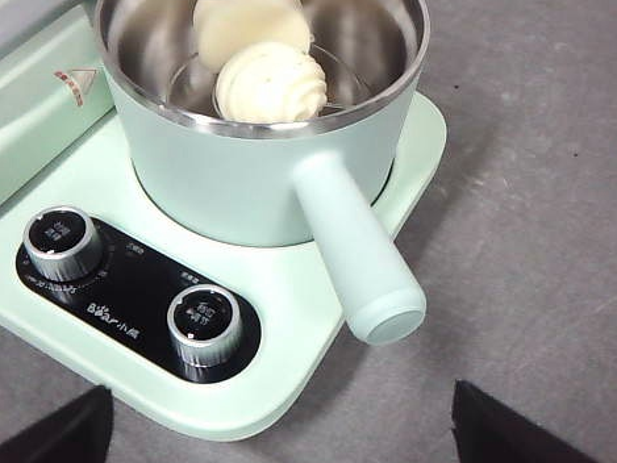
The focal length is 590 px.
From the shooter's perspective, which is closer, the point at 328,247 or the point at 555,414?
the point at 328,247

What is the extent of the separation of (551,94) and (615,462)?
28.9cm

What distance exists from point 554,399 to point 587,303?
71 millimetres

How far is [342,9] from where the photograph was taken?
0.333 meters

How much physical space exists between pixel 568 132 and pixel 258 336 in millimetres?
310

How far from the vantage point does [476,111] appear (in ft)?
1.539

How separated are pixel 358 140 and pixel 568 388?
191 mm

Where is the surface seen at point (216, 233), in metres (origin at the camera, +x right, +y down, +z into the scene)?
(-0.048, 0.001, 0.307)

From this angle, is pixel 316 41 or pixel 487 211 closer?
pixel 316 41

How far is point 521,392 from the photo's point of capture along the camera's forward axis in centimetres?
33.1

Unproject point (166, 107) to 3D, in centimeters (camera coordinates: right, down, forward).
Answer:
(-5.9, -5.2, 24.8)

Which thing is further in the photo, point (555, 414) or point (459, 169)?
point (459, 169)

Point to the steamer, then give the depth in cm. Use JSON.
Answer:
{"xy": [247, 171], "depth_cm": 26.3}

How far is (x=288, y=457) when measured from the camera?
0.300m

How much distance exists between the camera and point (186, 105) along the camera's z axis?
0.329 m

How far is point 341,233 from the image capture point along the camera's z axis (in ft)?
0.789

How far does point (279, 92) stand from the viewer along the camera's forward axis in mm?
292

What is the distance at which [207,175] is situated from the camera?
271 mm
